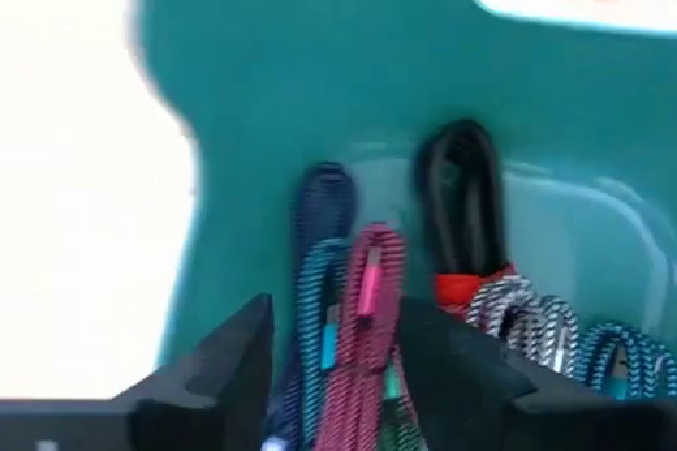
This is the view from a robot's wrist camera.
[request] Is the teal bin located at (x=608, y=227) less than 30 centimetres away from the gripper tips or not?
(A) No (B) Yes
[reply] (B)
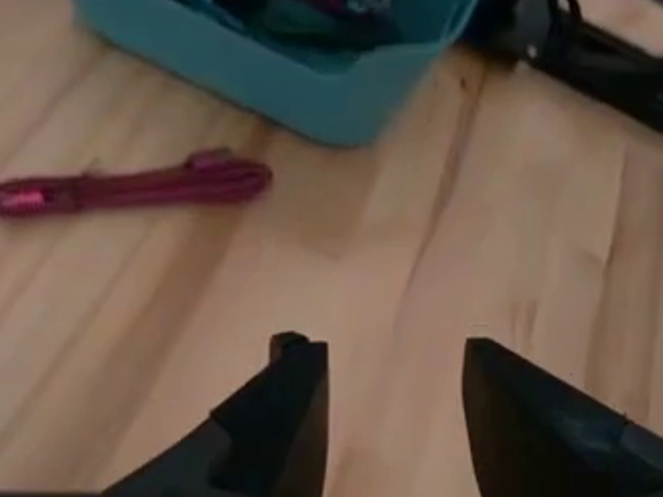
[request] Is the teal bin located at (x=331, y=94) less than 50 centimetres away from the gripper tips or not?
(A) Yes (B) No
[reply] (A)
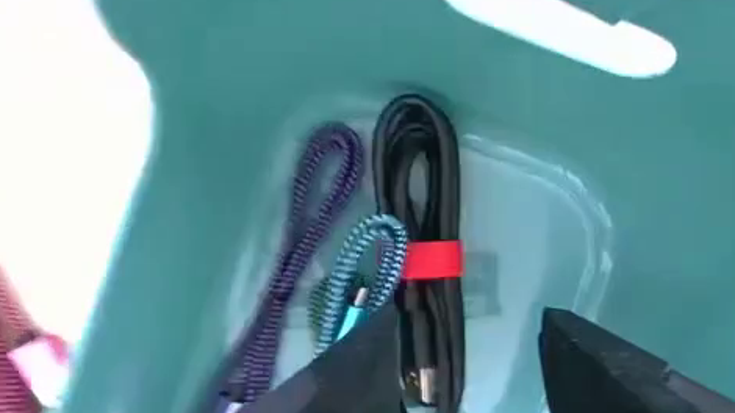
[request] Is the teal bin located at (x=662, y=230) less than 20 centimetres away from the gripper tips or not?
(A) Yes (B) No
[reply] (A)
